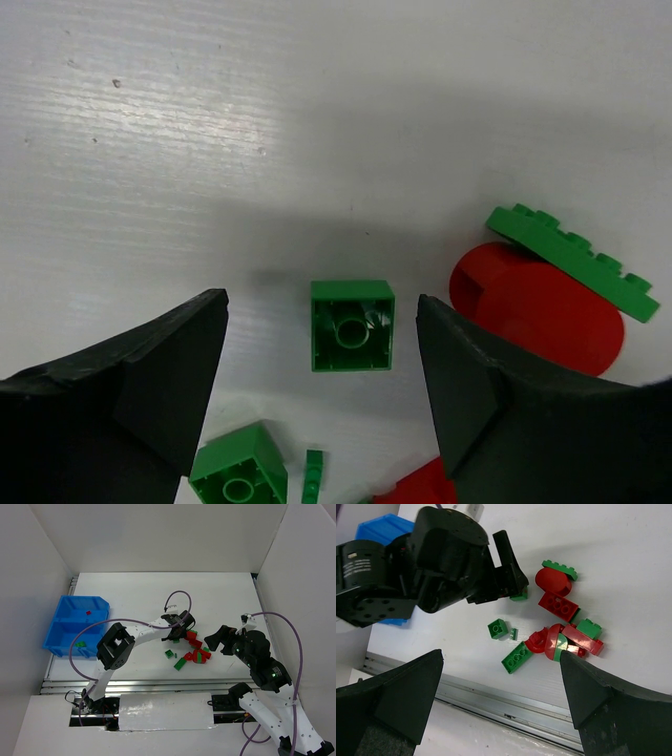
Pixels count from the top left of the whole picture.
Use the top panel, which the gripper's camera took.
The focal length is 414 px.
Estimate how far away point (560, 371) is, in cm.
7.9
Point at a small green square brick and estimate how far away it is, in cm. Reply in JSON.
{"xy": [354, 324], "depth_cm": 16.2}
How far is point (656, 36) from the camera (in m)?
0.156
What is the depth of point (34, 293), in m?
0.168
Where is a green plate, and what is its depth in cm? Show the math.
Position in the image: (572, 261)
Edges: (497, 207), (658, 308)
Apparent size = √((658 − 497)² + (308 − 207)²) = 190 px
True size ≈ 7.0 cm
Depth = focal length × true size ÷ apparent size = 414 × 7.0 ÷ 190 = 15.3 cm
